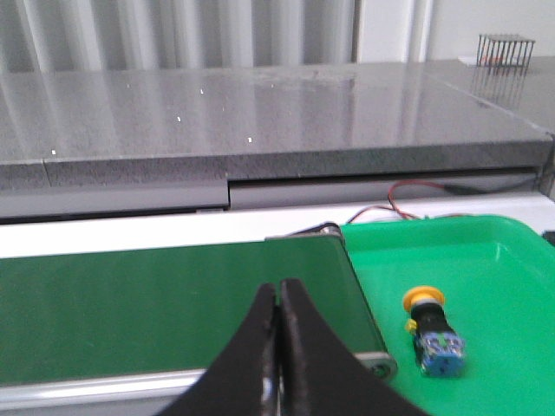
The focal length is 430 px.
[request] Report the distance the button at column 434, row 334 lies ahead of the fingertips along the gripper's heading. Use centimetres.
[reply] Something like 20.6 cm.
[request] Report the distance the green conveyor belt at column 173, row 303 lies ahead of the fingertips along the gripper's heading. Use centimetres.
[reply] Something like 19.8 cm.
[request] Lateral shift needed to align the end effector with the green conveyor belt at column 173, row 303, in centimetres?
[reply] Should be 8.7 cm left.
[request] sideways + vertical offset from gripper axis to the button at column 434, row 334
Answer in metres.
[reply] It's 0.131 m right and 0.166 m down.
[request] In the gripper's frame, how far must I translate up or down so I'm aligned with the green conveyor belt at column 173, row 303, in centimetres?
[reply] It's 13.3 cm down in the gripper's frame.
